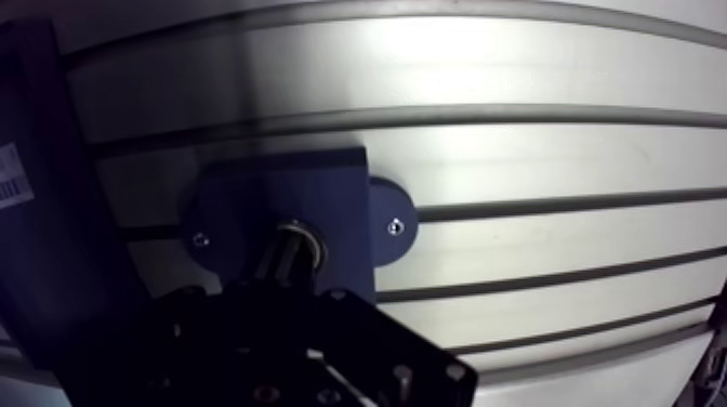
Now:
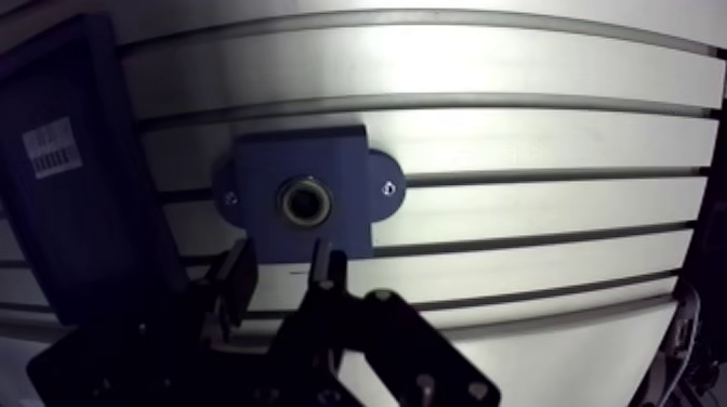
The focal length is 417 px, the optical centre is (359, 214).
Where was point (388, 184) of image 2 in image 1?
[395, 221]
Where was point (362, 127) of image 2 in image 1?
[362, 150]
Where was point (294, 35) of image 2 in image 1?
[271, 33]
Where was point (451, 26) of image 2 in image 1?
[475, 19]
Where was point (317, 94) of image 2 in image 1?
[303, 109]
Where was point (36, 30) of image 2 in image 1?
out of view
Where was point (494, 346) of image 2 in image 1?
[516, 392]
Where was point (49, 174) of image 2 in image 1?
[2, 207]
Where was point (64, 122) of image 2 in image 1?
[10, 149]
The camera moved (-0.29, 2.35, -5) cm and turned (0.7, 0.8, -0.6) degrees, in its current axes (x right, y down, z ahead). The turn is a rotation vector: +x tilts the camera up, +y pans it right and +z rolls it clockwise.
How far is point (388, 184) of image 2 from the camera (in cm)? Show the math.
In image 1: (395, 221)
Lens distortion: small
With the camera's turn undone = (395, 221) rotated by (-0.7, -0.8, 0.6) degrees = (389, 226)
Disparity in y = 226 - 184 = 42 px
Pixels from centre = 226 - 214 = 12 px
Depth = (focal length * move down - pixels from centre * move ahead) / disparity = (417 * 2.35 - 12 * (-5)) / 42 = (979.95 - (-60)) / 42 = 1039.95 / 42 = 24.8 cm
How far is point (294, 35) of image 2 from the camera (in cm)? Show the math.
In image 1: (271, 33)
Lens distortion: too large to triangulate
Depth by eye ~ 21.5 cm
